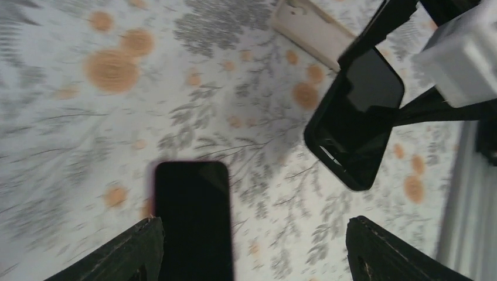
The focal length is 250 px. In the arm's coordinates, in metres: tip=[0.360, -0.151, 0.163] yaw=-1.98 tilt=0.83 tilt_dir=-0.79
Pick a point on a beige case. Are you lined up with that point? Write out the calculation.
Beige case: at (300, 20)
Going straight down, the gripper lands at: (194, 227)
Gap right in the picture ≈ 0.133 m
Gap up in the picture ≈ 0.276 m
Picture right, in the arm's axes = (cos(yaw), sin(yaw)) = (cos(-1.98), sin(-1.98)) = (-0.398, -0.917)
Picture up, in the arm's axes = (-sin(yaw), cos(yaw)) = (0.917, -0.398)
Move = gap right · picture right + gap up · picture up = 0.133 · (-0.398, -0.917) + 0.276 · (0.917, -0.398) = (0.200, -0.232) m
Goal = tip + move = (0.360, -0.151) + (0.200, -0.232) = (0.560, -0.383) m
Length of the move = √(0.200² + (-0.232)²) = 0.306 m
Lined up (within 0.02 m)? 0.306 ≥ 0.02, so no
